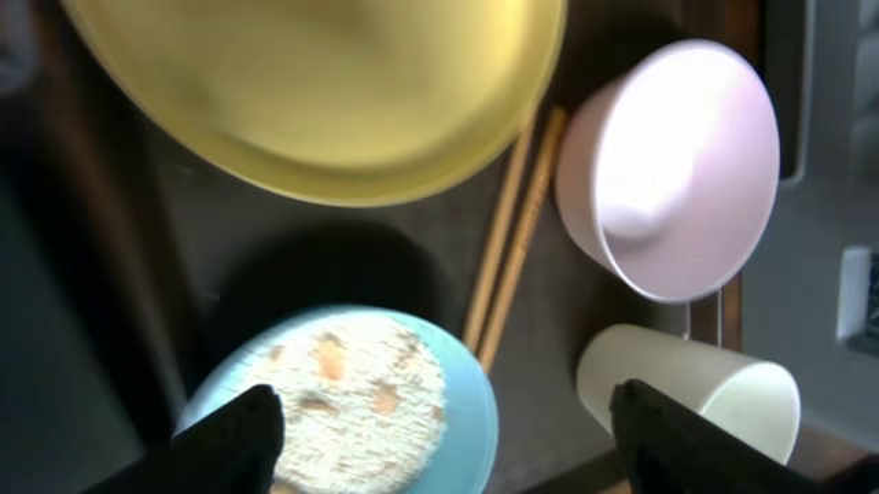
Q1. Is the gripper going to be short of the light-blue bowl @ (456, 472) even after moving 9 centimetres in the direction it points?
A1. no

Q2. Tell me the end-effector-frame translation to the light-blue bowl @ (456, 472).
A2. right by 0.7 centimetres, down by 11.8 centimetres, forward by 7.3 centimetres

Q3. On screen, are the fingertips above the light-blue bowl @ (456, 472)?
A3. yes

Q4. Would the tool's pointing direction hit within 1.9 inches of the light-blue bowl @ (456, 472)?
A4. no

